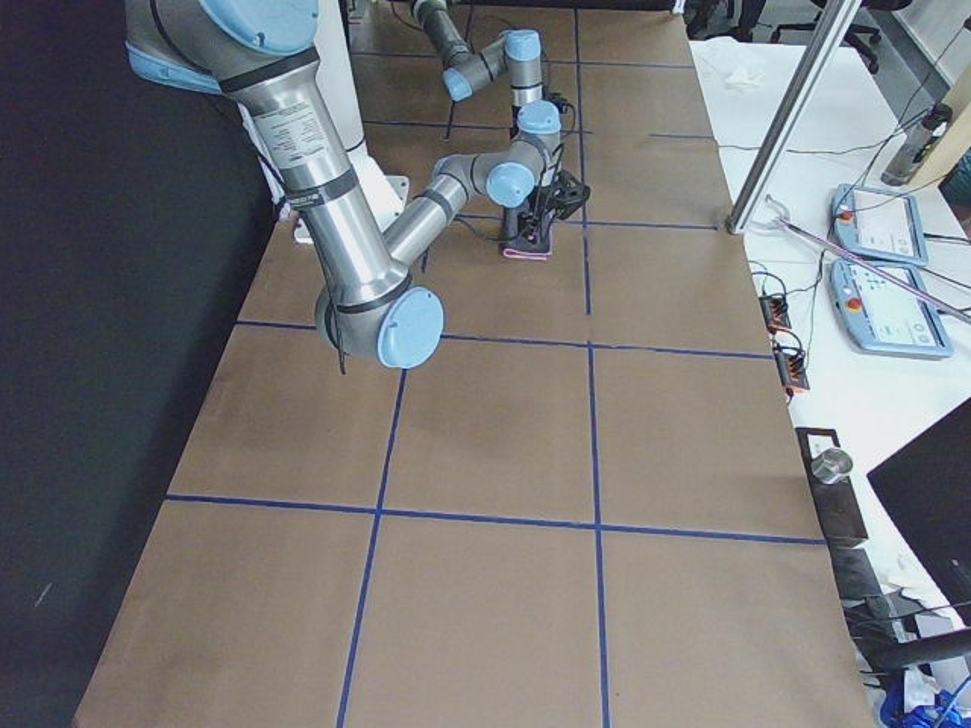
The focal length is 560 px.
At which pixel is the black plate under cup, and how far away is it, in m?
(838, 507), 1.064 m
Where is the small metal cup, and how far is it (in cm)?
(830, 466), 108.0 cm
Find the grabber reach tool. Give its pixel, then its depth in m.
(779, 214), 1.626 m
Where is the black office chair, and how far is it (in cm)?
(851, 35), 101.1 cm
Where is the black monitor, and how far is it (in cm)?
(926, 483), 87.8 cm
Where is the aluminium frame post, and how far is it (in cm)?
(838, 23), 101.2 cm
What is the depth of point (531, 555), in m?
0.98
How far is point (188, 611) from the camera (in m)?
0.93
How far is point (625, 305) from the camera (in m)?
1.30
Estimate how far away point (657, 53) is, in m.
1.96
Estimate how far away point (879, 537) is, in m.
1.09
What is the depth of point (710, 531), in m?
1.00
